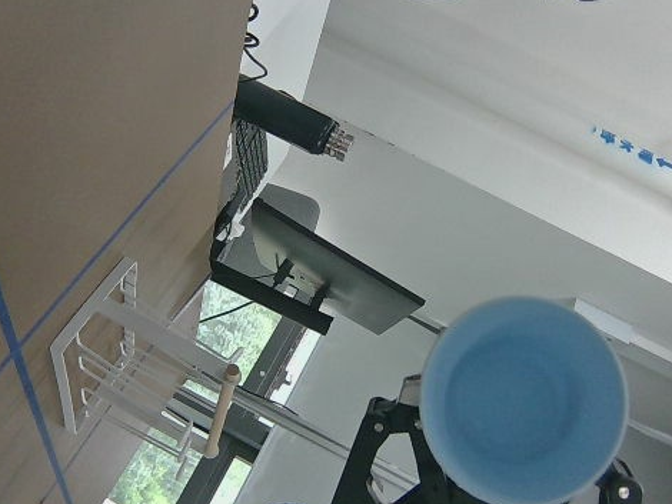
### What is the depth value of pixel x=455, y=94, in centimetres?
Close to 263.6 cm.

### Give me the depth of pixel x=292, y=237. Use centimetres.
Around 109.0 cm.

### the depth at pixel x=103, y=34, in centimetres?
It's about 45.9 cm away.

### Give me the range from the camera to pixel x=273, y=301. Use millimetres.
1275 mm or so.

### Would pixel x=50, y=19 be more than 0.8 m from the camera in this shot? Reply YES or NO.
NO

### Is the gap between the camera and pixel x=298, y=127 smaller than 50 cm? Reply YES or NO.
NO

